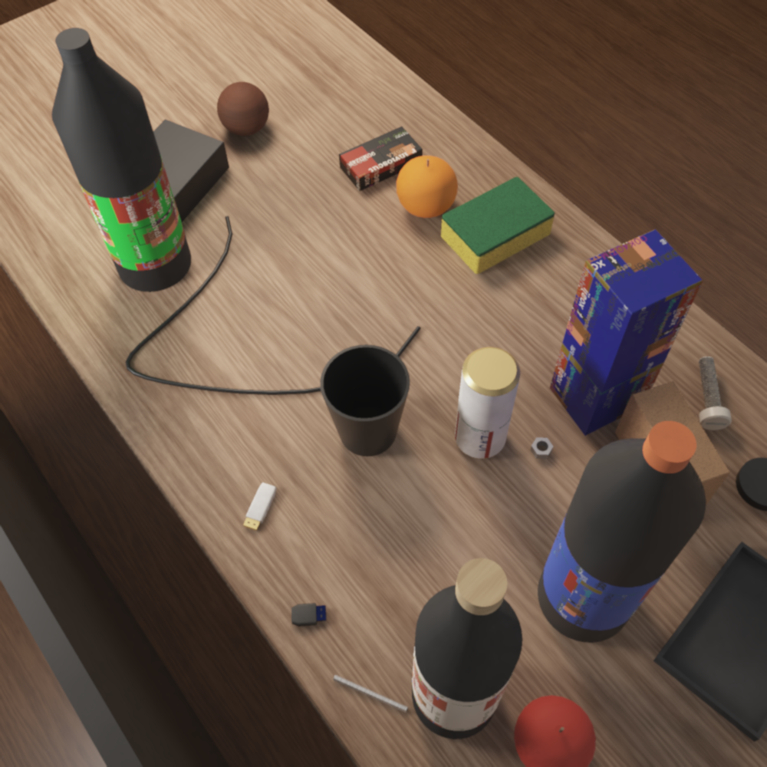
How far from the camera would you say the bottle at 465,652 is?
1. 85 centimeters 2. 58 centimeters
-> 2
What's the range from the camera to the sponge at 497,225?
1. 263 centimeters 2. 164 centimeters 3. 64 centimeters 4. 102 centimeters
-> 4
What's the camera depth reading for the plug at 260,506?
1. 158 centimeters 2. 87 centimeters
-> 2
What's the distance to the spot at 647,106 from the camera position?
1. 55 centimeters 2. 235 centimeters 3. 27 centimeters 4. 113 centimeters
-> 2
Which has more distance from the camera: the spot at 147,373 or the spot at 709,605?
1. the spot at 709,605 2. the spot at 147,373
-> 2
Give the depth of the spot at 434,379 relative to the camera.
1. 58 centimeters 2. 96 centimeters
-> 2
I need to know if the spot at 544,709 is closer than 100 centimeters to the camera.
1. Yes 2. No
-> 1
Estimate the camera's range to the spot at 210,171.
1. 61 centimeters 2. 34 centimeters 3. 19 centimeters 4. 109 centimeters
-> 4
